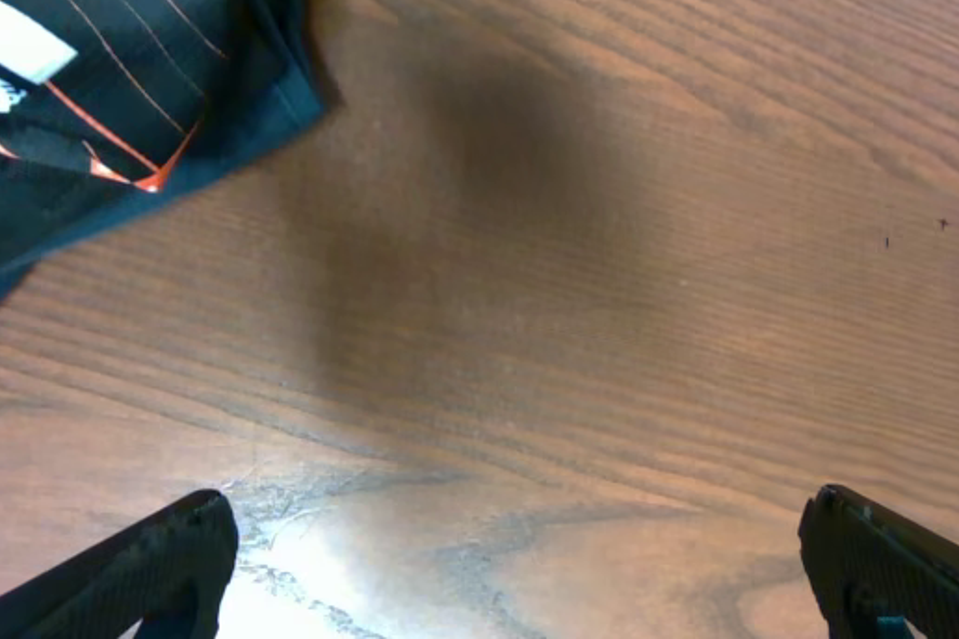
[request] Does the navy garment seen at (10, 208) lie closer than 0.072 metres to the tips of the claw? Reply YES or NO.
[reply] NO
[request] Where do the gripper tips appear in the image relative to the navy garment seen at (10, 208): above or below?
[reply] below
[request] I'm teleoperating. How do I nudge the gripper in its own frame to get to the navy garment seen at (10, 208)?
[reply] 0.137 metres left, 0.025 metres up, 0.084 metres forward
